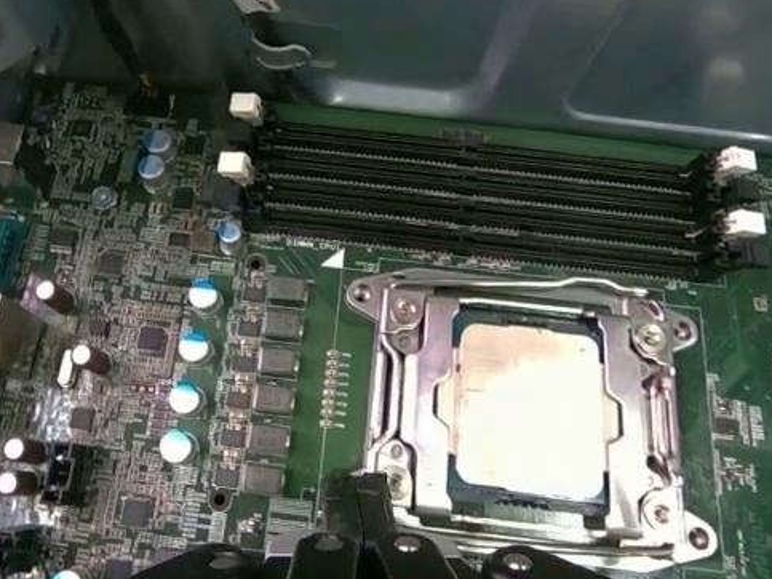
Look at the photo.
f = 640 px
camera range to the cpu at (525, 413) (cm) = 17.0
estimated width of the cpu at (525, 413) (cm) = 4.7
